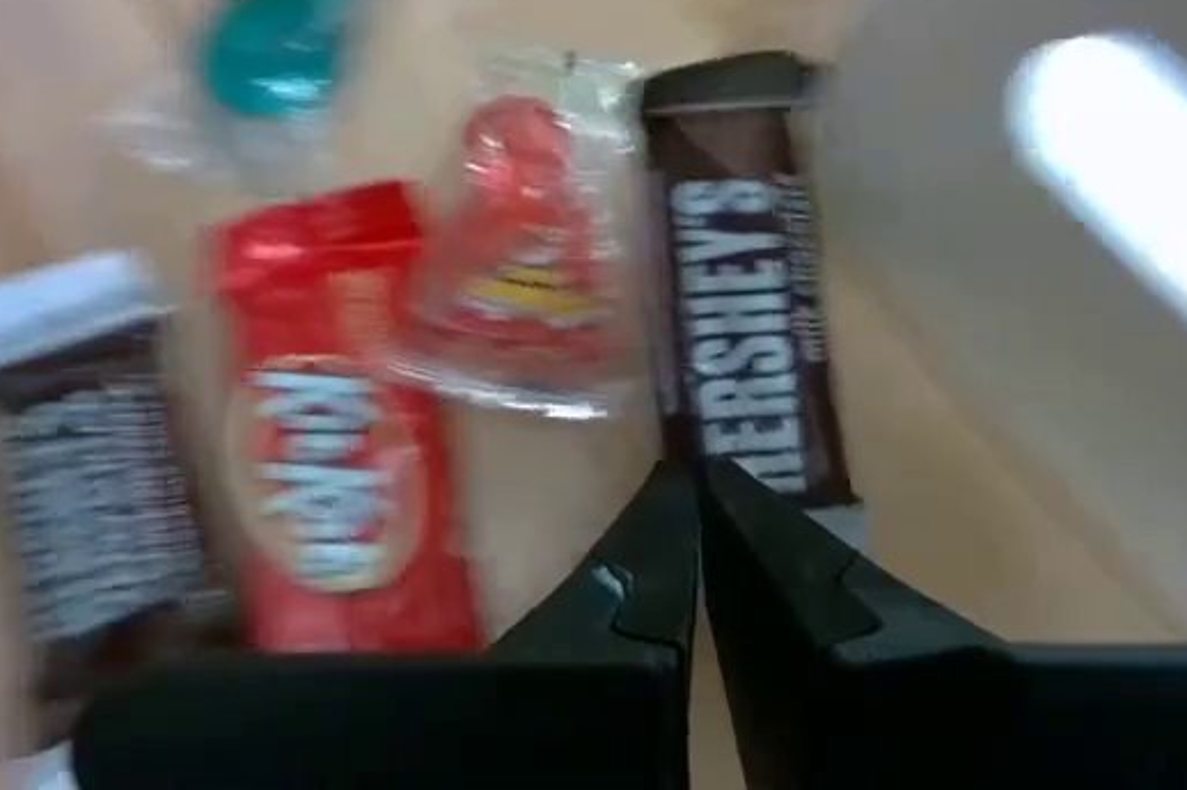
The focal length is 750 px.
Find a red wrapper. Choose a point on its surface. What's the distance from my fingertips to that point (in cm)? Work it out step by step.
Where the fingertips would meet: pixel (713, 502), depth: about 10.9 cm
Red wrapper: pixel (335, 433), depth: about 10.8 cm
Forward = object depth - fingertip depth = 10.8 - 10.9 = -0.1 cm
Right of the fingertips: about -5.5 cm
Down from the fingertips: about -1.0 cm
Distance = sqrt(forward^2 + right^2 + down^2) = sqrt((-0.1)^2 + (-5.5)^2 + (-1.0)^2) = 5.6 cm
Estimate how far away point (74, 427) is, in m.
0.113
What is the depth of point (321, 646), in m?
0.102
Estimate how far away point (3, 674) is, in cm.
10.9
